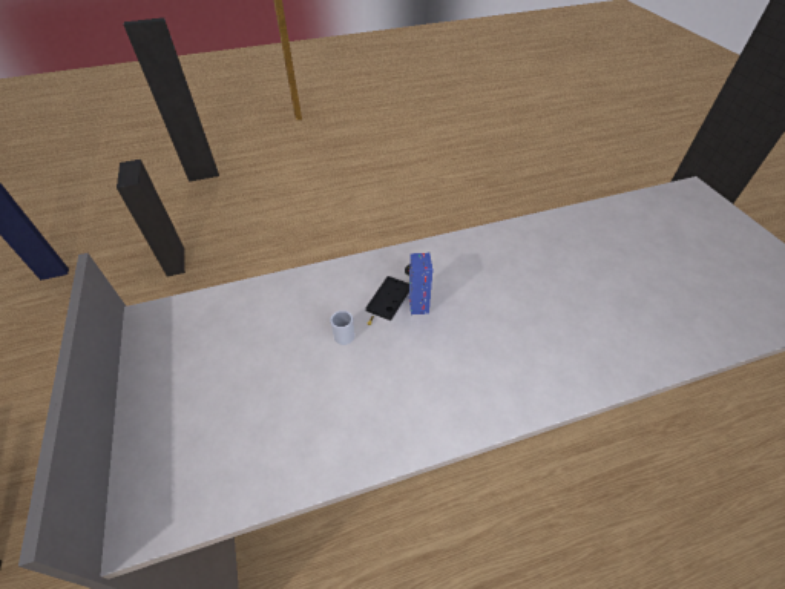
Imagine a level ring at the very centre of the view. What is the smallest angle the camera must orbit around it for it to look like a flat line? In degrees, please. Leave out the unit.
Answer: 49
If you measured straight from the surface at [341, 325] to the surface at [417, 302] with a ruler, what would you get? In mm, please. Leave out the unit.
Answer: 198
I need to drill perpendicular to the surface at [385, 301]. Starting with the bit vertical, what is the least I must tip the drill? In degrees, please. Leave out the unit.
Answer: 3
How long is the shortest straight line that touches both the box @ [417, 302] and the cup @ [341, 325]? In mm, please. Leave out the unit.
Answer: 152
